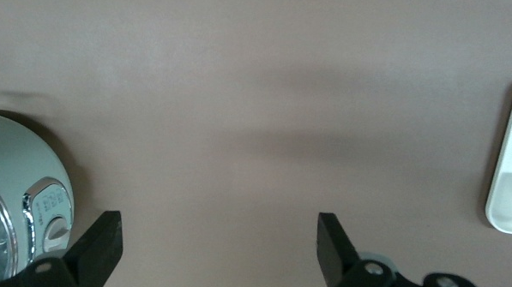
What's the along-axis gap between the gripper tips and the pale green round appliance?
1: 15 inches
2: 3 inches
3: 7 inches
3
Looking at the image, is the pale green round appliance situated on the gripper's left or right?
1: left
2: right
1
